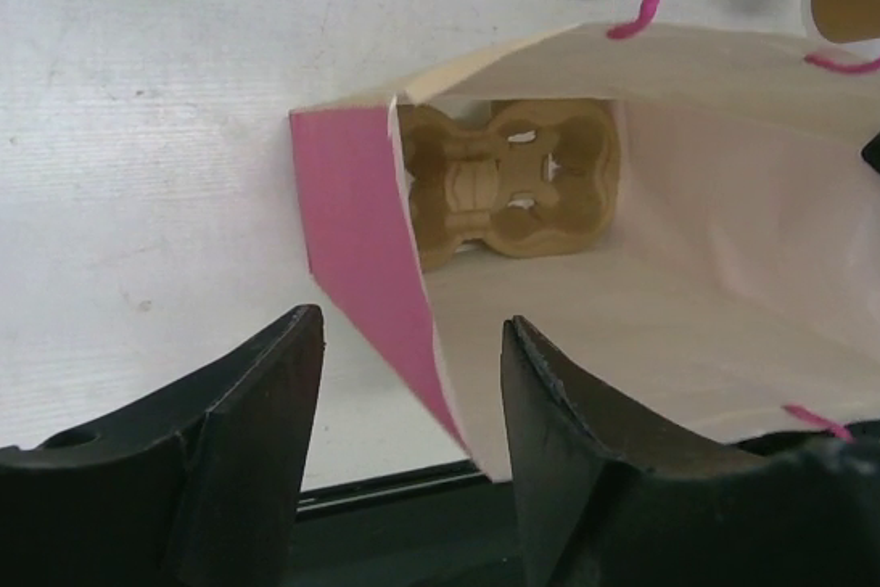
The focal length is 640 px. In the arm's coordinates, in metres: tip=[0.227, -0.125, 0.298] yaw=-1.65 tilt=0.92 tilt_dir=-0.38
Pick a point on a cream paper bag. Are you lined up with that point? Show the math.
Cream paper bag: pixel (761, 275)
Going straight down, the gripper lands at: (274, 267)
Error right in the image ≈ 0.217 m
Error up in the image ≈ 0.002 m
Image right, in the arm's axes = (cos(yaw), sin(yaw)) = (cos(-1.65), sin(-1.65)) = (-0.079, -0.997)
Image up, in the arm's axes = (-sin(yaw), cos(yaw)) = (0.997, -0.079)
Move = error right × image right + error up × image up = 0.217 × (-0.079, -0.997) + 0.002 × (0.997, -0.079) = (-0.015, -0.217) m
New position = tip + move = (0.227, -0.125) + (-0.015, -0.217) = (0.212, -0.342) m
Length of the move = √((-0.015)² + (-0.217)²) = 0.218 m
Lined up (within 0.02 m)? 0.218 ≥ 0.02, so no
